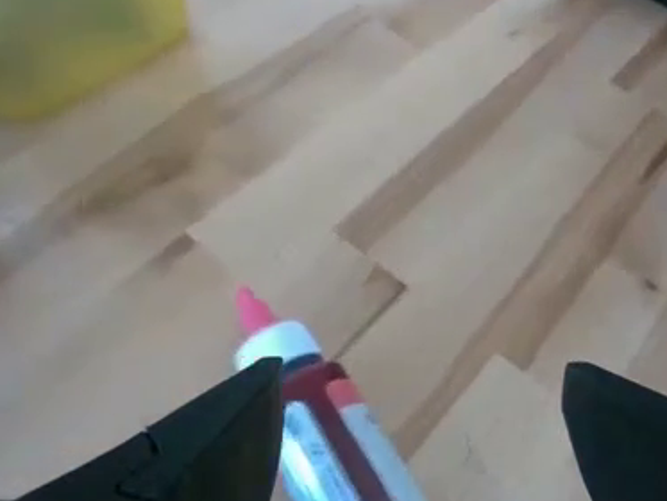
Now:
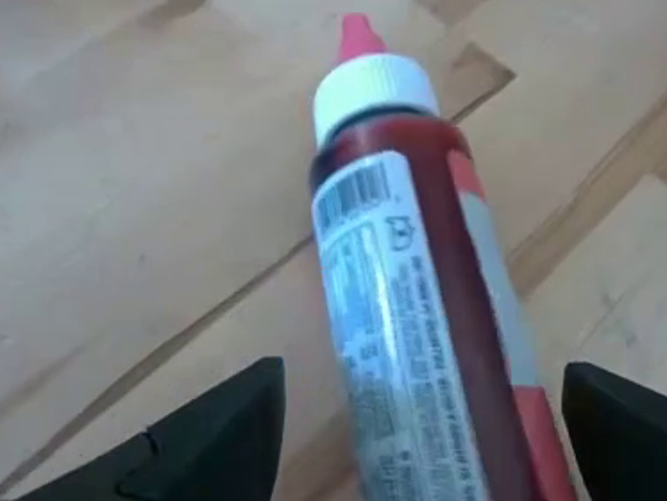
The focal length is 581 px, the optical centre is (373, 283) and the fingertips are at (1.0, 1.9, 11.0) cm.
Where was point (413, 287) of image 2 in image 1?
[331, 482]
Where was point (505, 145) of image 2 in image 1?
[402, 339]
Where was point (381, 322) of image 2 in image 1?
out of view
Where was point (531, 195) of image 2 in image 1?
[419, 375]
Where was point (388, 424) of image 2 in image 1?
out of view
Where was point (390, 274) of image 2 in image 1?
[316, 477]
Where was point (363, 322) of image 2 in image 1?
out of view
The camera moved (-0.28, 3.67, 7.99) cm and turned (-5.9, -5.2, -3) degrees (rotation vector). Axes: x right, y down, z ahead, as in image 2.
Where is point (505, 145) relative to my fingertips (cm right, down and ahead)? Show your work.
Match in image 1: (402, 339)
Lens distortion: small
Without the rotation = (402, 339) rotated by (5.9, 5.2, 3) degrees = (454, 282)
Parallax in y = 282 - 145 = 137 px
Pixels from centre = 282 - 283 = -1 px
Depth = (focal length × move down - pixels from centre × move ahead) / parallax = (581 × 3.67 - (-1) × 7.99) / 137 = (2132.27 - (-7.99)) / 137 = 2140.26 / 137 = 15.6 cm
Right of the camera = (x - centre x) × depth / focal length = (505 - 373) × 15.6 / 581 = 3.5 cm
Down from the camera = (y - centre y) × depth / focal length = (145 - 283) × 15.6 / 581 = -3.7 cm
Offset = (right, down, depth) - fingertips = (3.5, -3.7, 15.6) - (1.0, 1.9, 11.0) = (2.5, -5.6, 4.6) cm
Is that point where the fingertips would close? no
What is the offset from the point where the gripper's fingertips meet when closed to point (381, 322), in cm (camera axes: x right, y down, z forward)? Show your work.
Match in image 1: out of view, so can't triangulate
Estimated depth ≈ 9.5 cm
Right of the camera = (x - centre x) × depth / focal length = (381 - 373) × 9.5 / 581 = 0.1 cm
Down from the camera = (y - centre y) × depth / focal length = (322 - 283) × 9.5 / 581 = 0.6 cm
Offset = (right, down, depth) - fingertips = (0.1, 0.6, 9.5) - (1.0, 1.9, 11.0) = (-0.9, -1.3, -1.5) cm
Is that point where the fingertips would close? maybe
